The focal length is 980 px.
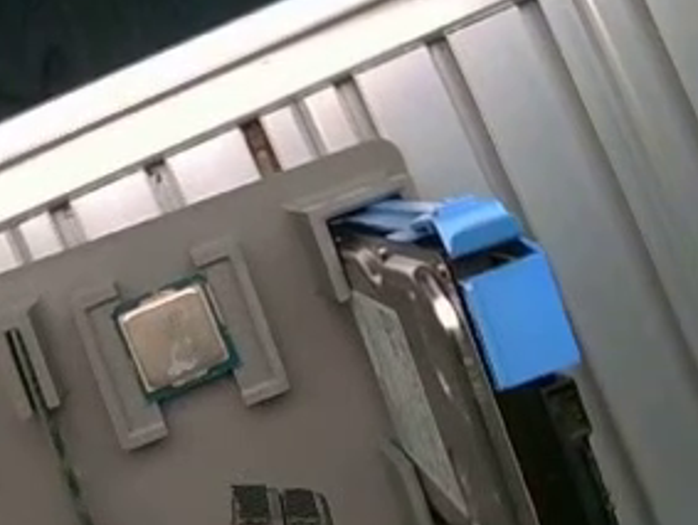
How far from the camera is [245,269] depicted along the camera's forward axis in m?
0.357

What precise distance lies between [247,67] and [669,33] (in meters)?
0.168

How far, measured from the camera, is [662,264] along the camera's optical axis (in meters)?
0.405

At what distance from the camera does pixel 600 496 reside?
0.239 metres

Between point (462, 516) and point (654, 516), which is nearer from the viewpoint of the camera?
point (462, 516)

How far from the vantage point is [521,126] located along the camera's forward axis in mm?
391

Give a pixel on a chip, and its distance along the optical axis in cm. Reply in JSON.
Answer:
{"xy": [171, 341], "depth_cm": 35.1}

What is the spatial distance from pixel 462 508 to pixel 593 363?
128 mm

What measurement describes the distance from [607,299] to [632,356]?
0.079ft

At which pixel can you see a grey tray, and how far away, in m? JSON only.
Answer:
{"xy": [186, 486], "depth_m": 0.368}

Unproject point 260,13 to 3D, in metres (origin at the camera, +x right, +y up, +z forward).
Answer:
(-0.034, 0.096, 0.368)

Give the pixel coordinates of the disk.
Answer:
[415, 388]

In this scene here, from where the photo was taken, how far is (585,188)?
39.7cm

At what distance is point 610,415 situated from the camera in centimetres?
40.5

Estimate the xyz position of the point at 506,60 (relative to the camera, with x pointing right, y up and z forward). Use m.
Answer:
(0.061, 0.080, 0.388)

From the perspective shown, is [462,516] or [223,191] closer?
[462,516]

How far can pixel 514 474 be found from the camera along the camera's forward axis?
23.7 cm

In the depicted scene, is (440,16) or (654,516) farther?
(654,516)

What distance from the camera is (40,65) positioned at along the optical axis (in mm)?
1130

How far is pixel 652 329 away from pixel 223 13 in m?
0.873

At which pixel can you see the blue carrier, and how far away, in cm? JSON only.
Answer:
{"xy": [504, 304], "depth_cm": 22.6}
